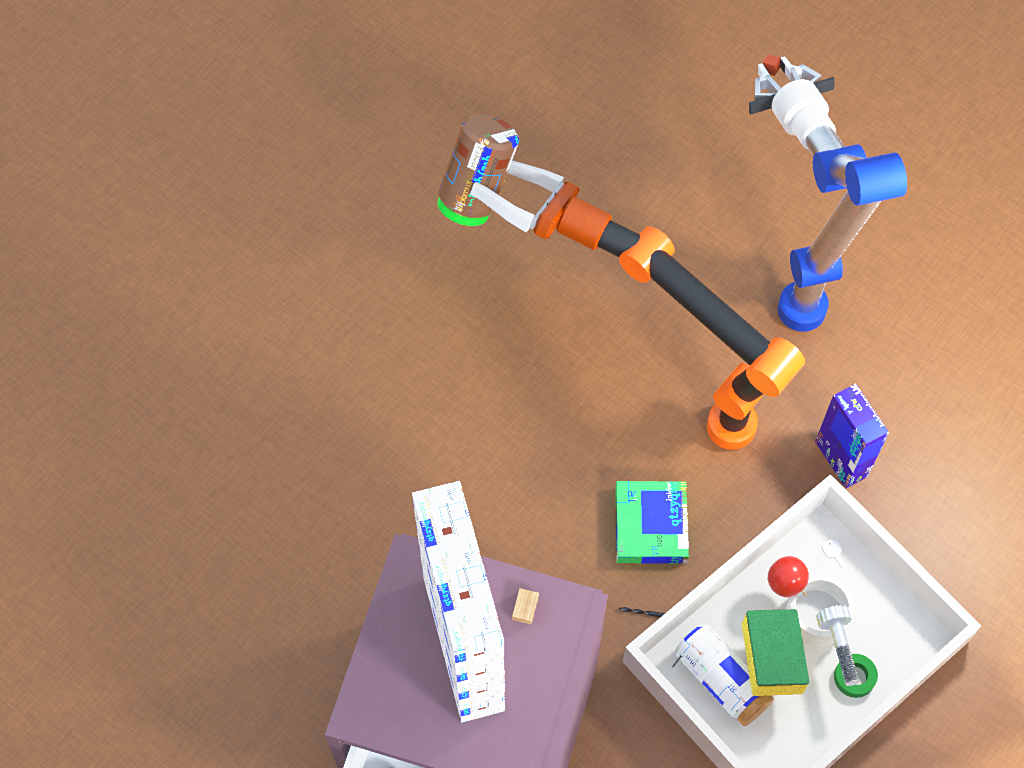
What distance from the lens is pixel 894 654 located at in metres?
2.581

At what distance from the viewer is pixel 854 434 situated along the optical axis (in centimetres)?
256.0

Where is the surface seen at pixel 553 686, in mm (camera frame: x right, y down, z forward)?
(51, 375, 2231)

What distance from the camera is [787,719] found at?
8.336 ft

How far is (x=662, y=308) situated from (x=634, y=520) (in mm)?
371

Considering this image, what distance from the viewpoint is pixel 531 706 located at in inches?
87.41

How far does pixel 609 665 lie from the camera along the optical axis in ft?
8.454

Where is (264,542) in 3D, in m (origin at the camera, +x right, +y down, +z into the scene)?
(-0.365, 0.234, 2.655)

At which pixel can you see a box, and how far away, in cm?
(651, 522), 263.5 cm

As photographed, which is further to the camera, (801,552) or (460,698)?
(801,552)

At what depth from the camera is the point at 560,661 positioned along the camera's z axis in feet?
7.363

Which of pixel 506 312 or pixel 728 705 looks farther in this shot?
pixel 506 312

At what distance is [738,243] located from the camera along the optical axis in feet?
9.406

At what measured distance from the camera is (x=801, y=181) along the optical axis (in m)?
2.915

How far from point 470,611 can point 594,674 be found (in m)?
0.654

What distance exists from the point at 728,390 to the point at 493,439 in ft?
1.229

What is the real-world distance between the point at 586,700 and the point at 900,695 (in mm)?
434

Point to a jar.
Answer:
(722, 673)

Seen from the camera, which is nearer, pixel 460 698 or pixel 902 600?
pixel 460 698
